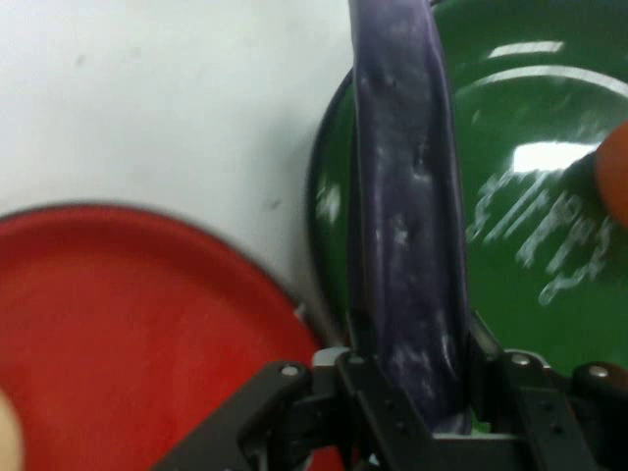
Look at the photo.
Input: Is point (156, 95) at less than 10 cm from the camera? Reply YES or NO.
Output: NO.
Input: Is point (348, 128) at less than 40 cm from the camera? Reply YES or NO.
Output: YES.
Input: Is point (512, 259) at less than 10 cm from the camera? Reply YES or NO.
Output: NO.
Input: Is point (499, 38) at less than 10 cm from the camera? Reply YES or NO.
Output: NO.
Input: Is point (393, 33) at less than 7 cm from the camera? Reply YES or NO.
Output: NO.
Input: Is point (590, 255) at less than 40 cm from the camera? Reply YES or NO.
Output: YES.
